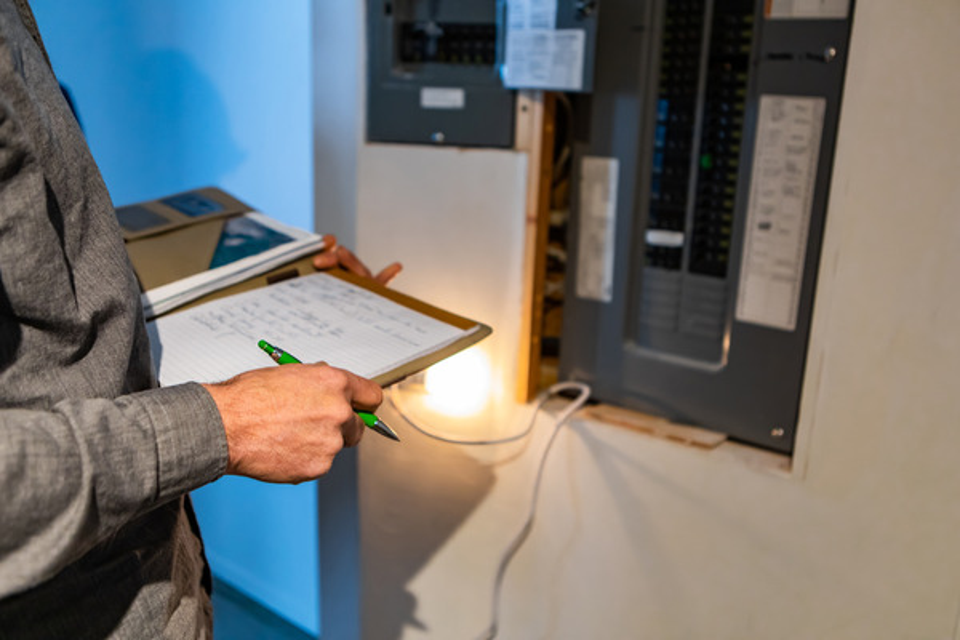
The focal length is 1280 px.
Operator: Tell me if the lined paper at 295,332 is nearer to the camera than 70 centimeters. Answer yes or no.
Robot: No.
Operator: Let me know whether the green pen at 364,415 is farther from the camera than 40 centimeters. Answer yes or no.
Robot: Yes.
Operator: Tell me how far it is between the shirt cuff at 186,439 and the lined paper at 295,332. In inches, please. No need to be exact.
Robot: Approximately 10 inches.
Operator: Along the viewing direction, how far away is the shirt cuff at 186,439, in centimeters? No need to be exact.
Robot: Approximately 86 centimeters.
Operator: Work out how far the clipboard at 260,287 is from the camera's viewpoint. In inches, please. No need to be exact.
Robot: Approximately 47 inches.
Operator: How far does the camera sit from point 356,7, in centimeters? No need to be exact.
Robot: Approximately 144 centimeters.
